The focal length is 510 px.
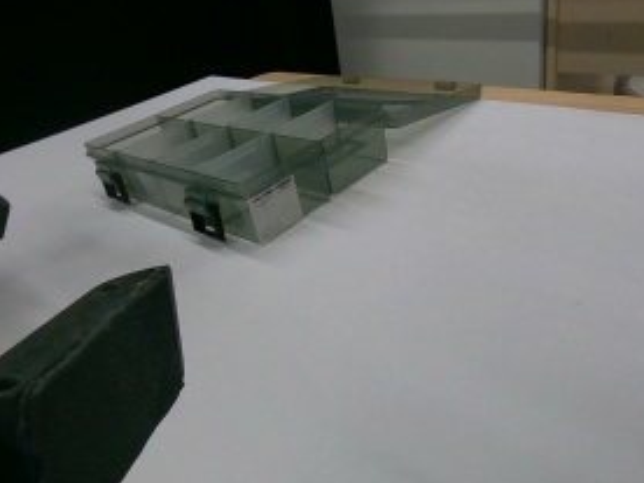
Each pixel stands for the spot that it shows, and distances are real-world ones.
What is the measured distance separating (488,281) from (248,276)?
127mm

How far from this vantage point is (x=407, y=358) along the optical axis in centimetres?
20.3

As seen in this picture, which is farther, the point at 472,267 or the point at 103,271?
the point at 103,271

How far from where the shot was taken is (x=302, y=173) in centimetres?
30.8

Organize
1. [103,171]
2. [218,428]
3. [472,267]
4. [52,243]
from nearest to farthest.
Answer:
1. [218,428]
2. [472,267]
3. [52,243]
4. [103,171]

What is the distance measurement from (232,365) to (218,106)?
28.3 cm

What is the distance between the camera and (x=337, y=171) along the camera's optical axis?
330 mm

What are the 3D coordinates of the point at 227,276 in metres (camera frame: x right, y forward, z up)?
(-0.050, 0.284, -0.019)

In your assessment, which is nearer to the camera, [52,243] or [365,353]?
[365,353]

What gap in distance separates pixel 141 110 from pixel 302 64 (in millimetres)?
1104

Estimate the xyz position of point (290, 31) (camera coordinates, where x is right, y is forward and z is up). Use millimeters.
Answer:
(-91, 1564, 637)

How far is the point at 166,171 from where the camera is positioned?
1.085 ft

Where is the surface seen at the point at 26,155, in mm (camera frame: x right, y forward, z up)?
(-298, 553, 88)

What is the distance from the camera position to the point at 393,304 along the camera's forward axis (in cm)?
23.3

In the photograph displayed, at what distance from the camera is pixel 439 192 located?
313mm

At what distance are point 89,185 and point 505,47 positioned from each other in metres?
1.266

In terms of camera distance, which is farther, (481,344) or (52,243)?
(52,243)

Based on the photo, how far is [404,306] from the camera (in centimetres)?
23.0

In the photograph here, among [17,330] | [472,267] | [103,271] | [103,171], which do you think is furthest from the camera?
[103,171]

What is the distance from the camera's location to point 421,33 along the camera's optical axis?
1497 mm

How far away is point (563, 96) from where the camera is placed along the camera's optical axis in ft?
1.529

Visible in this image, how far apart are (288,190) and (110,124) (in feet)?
1.208

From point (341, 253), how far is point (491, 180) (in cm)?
11.1
